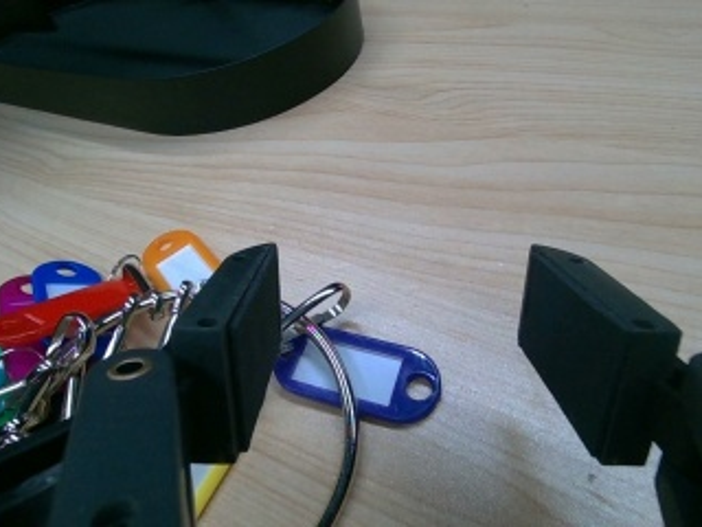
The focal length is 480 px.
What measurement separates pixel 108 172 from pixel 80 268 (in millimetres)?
68

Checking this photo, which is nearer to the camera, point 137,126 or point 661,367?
point 661,367

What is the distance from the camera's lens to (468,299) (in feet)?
0.477

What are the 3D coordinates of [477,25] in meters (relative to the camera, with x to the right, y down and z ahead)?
(0.069, -0.129, 0.257)

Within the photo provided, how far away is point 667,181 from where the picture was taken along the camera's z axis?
163mm

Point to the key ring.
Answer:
[341,367]

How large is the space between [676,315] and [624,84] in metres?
0.120

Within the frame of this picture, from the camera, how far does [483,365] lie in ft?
0.428

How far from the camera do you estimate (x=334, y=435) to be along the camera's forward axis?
12.4 centimetres

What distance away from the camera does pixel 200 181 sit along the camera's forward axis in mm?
206

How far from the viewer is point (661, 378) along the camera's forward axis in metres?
0.070

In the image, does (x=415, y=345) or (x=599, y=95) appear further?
(x=599, y=95)

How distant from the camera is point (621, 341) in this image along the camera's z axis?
0.069 metres

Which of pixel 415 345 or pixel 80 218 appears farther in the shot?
pixel 80 218

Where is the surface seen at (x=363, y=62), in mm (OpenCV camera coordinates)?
(7, -106, 250)

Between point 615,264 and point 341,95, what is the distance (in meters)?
0.148

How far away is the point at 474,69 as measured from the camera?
0.752ft

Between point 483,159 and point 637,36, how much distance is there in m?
0.117
